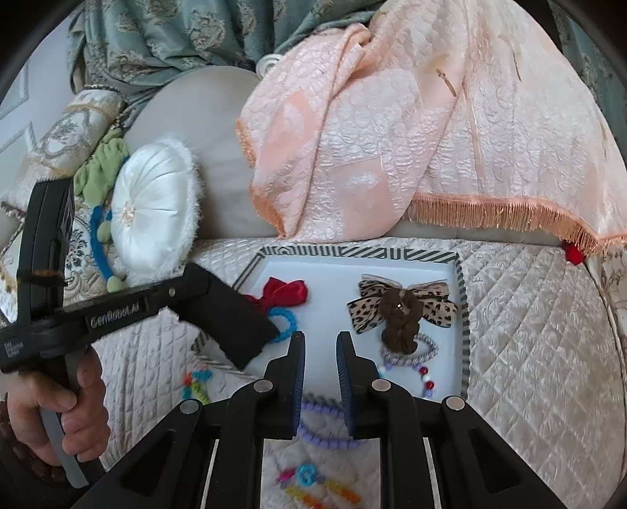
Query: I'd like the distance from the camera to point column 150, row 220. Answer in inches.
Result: 17.9
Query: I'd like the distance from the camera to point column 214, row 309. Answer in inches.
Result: 7.2
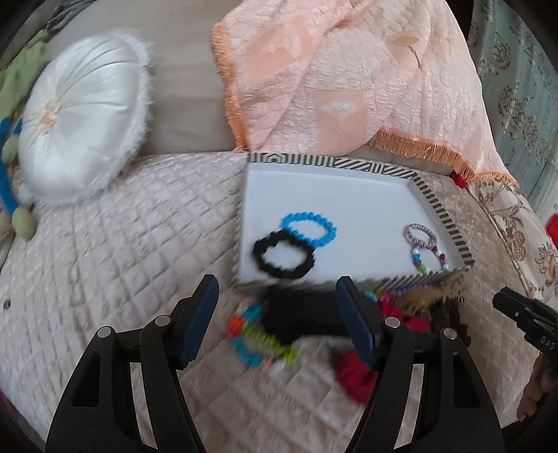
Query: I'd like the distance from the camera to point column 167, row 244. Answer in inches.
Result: 9.6
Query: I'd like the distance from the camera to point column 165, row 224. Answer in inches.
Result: 10.4
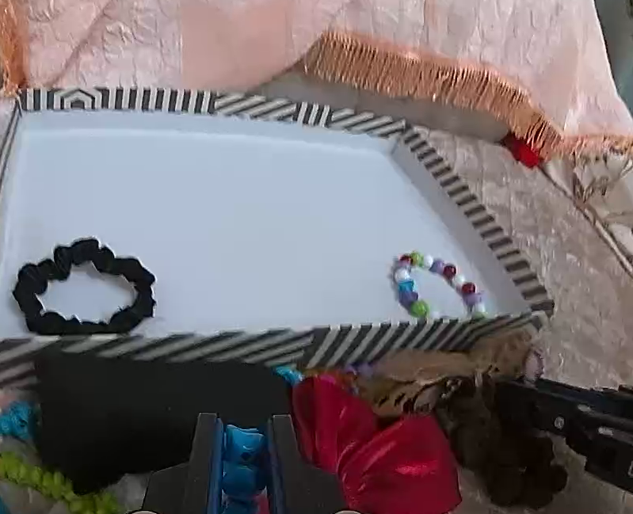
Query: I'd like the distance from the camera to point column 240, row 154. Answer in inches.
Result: 14.2
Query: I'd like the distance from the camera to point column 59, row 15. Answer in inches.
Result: 13.2
